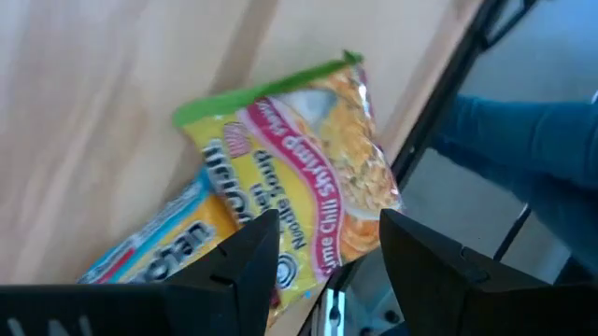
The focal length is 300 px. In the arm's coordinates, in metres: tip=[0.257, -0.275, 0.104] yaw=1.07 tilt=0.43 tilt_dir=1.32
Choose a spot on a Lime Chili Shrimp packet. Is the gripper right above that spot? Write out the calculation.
Lime Chili Shrimp packet: pixel (313, 177)
Spot straight below the gripper: (277, 183)
Offset right in the picture ~ 0.021 m
Offset up in the picture ~ 0.000 m
Picture right, in the arm's axes = (cos(yaw), sin(yaw)) = (cos(1.07), sin(1.07)) = (0.480, 0.877)
Picture up, in the arm's axes = (-sin(yaw), cos(yaw)) = (-0.877, 0.480)
Move = offset right * picture right + offset up * picture up = 0.021 * (0.480, 0.877) + 0.000 * (-0.877, 0.480) = (0.010, 0.018) m
Goal = tip + move = (0.257, -0.275) + (0.010, 0.018) = (0.267, -0.257) m
Length of the move = sqrt(0.010**2 + 0.018**2) = 0.021 m
Lined up (within 0.02 m)? 0.021 >= 0.02, so no
